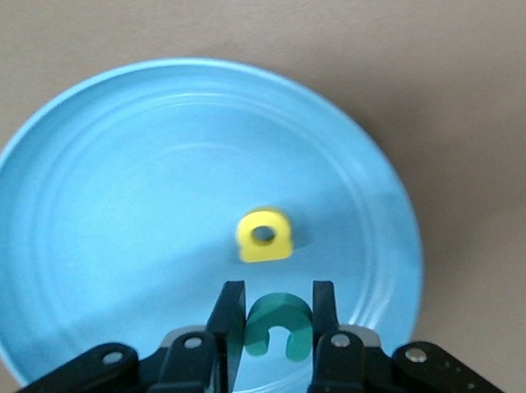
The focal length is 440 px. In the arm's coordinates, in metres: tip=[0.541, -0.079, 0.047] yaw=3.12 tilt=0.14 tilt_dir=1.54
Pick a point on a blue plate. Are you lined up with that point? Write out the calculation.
Blue plate: at (114, 199)
Where the gripper would land: (277, 306)
Offset right in the image ≈ -0.080 m
Offset up in the image ≈ 0.024 m
Image right, in the arm's axes = (cos(yaw), sin(yaw)) = (cos(3.12), sin(3.12)) = (-1.000, 0.022)
Image up, in the arm's axes = (-sin(yaw), cos(yaw)) = (-0.022, -1.000)
Move = offset right × image right + offset up × image up = -0.080 × (-1.000, 0.022) + 0.024 × (-0.022, -1.000) = (0.079, -0.026) m
Target = tip + move = (0.541, -0.079) + (0.079, -0.026) = (0.620, -0.105) m
Length of the move = √(0.079² + (-0.026)²) = 0.083 m
Lined up (within 0.02 m)? 0.083 ≥ 0.02, so no
